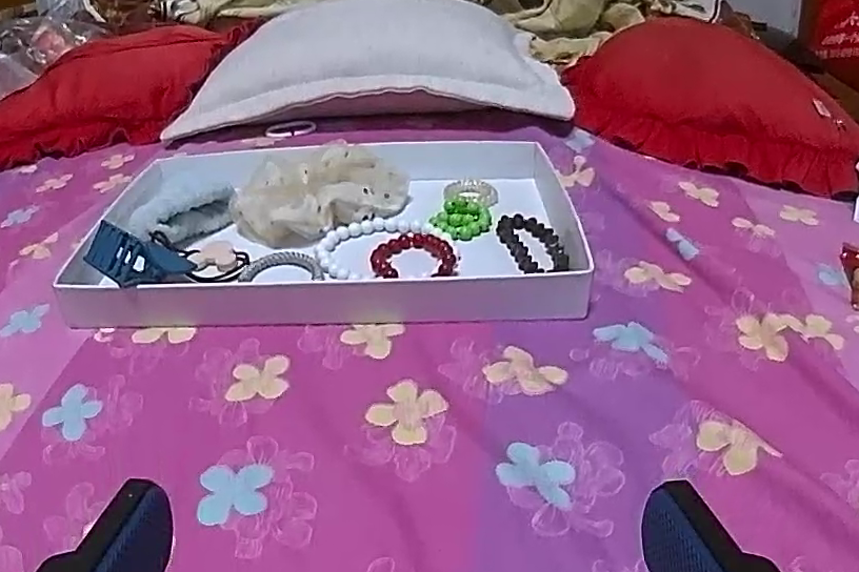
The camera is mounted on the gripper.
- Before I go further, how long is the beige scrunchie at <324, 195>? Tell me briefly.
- Around 136 mm, longest side.
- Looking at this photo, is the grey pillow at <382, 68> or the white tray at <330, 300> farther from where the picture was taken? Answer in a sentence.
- The grey pillow, it's more distant.
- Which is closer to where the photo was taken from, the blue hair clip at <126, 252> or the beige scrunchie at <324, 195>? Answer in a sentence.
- The blue hair clip is closest.
